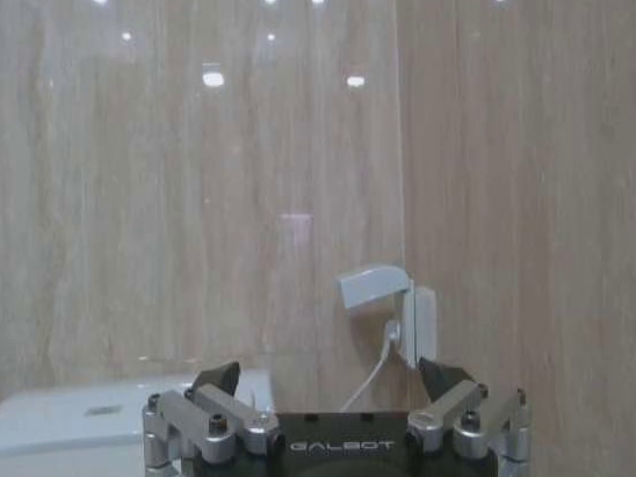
How far is the spot at pixel <118, 65> from where the picture was taken? Answer in a sentence.

From the lens, the spot at pixel <118, 65> is about 73.4 cm away.

Please estimate how far the spot at pixel <322, 111> lies from the spot at pixel <108, 38>. Answer in a sentence.

The Euclidean distance from the spot at pixel <322, 111> to the spot at pixel <108, 38> measures 43.0 cm.

How far into the scene is the spot at pixel <351, 347>, counting from the camera? Answer in a sentence.

The camera is separated from the spot at pixel <351, 347> by 71.3 cm.

